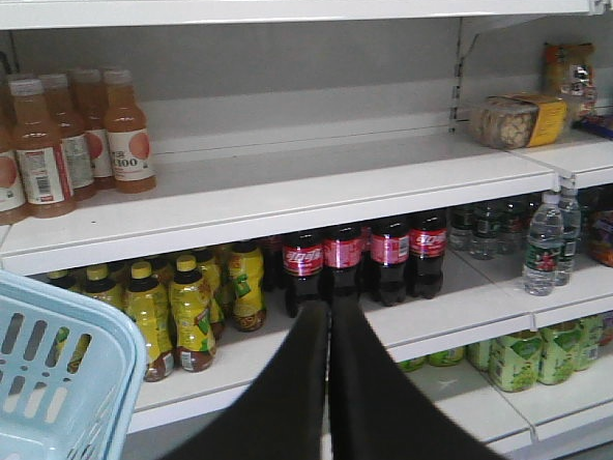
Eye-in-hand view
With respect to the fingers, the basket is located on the left.
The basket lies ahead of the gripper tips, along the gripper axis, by 22 cm.
